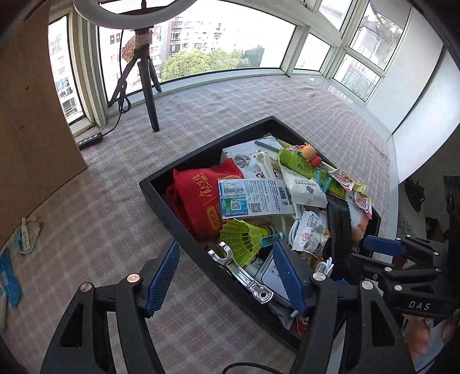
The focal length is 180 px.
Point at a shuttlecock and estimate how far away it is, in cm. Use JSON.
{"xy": [244, 239], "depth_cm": 21.1}
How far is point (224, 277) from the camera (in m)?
0.18
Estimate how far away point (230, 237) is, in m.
0.22
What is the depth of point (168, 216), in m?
0.20
